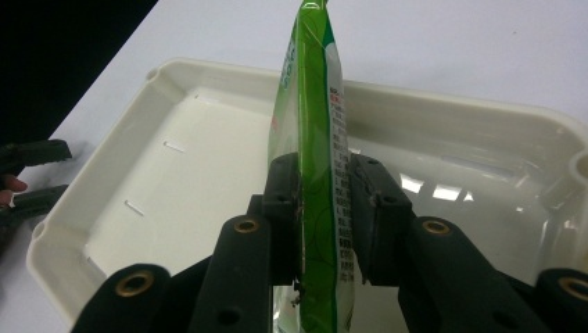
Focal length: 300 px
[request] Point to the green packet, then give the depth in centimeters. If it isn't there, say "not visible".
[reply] 315,139, 8.8 cm
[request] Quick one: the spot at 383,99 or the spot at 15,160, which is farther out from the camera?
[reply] The spot at 15,160
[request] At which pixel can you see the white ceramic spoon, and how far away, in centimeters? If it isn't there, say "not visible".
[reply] not visible
